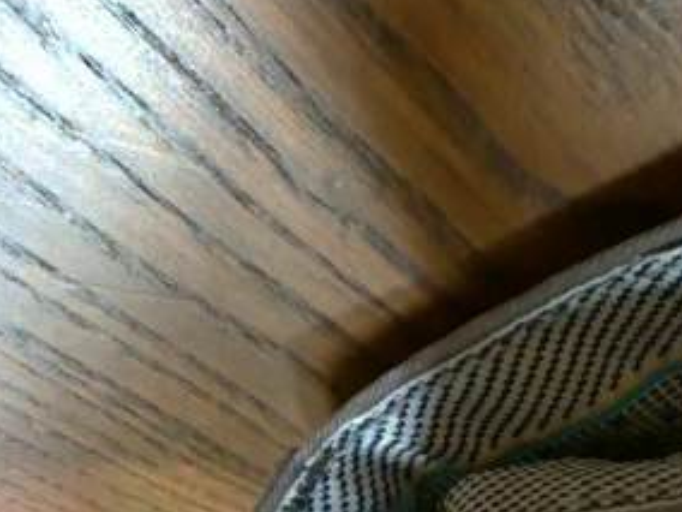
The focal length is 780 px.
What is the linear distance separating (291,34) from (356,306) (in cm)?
3.3

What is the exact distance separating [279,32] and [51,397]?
0.06 meters

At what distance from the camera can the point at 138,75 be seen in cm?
7.4

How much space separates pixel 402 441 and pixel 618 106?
0.145 feet

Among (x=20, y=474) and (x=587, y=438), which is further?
(x=20, y=474)

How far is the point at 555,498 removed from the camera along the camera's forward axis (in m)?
0.08

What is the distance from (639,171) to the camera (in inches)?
2.98

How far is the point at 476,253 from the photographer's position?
8.4cm

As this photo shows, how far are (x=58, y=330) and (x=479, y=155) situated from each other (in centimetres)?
5.5

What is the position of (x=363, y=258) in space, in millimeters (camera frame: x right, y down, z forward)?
(3, 0, 86)

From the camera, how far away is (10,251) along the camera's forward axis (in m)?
0.09

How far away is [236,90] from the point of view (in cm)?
7.4

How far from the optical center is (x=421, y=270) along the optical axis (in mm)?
87

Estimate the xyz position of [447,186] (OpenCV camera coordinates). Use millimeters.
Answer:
(11, -7, 79)

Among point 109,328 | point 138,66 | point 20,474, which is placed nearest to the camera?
point 138,66

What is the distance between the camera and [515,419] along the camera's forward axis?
8.8cm

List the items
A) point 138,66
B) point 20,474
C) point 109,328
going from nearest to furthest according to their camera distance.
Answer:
point 138,66 < point 109,328 < point 20,474

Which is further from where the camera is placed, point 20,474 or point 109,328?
point 20,474

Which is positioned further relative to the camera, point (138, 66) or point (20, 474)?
point (20, 474)

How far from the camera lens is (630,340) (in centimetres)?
8.2

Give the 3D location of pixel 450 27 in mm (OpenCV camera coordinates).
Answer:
(10, -20, 68)

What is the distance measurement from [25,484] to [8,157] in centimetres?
5.9
